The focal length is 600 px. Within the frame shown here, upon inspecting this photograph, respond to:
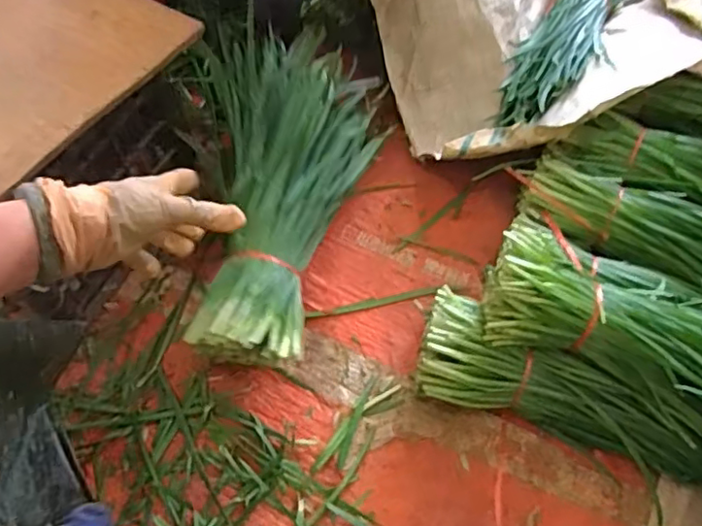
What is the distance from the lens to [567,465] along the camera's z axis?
2.330ft

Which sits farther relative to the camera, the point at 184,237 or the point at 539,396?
the point at 539,396

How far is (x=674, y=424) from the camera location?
2.167 ft

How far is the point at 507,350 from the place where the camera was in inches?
26.93

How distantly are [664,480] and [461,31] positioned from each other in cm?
64.8

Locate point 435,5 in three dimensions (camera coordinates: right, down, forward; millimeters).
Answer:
(123, -376, 858)

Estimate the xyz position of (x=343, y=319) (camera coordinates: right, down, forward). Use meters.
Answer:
(-0.010, 0.074, 0.799)

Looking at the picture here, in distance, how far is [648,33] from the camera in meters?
0.990

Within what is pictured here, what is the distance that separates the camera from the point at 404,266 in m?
0.841

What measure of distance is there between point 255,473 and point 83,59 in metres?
0.490

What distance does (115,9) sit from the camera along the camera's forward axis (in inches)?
26.17

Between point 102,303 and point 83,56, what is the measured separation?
1.078 ft

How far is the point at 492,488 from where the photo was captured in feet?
2.301

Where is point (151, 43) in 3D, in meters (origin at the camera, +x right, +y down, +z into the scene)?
(-0.215, -0.238, 0.644)

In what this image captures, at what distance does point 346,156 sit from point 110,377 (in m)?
0.411

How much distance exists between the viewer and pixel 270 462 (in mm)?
708

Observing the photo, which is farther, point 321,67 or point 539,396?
point 321,67

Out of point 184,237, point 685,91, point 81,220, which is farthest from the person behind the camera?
point 685,91

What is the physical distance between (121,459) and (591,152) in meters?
0.731

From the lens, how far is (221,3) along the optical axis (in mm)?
1080

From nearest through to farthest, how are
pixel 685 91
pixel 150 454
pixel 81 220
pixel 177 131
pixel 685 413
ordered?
pixel 81 220 → pixel 685 413 → pixel 150 454 → pixel 177 131 → pixel 685 91

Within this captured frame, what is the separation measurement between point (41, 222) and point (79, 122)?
24.7 centimetres

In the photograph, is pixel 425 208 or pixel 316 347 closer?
pixel 316 347
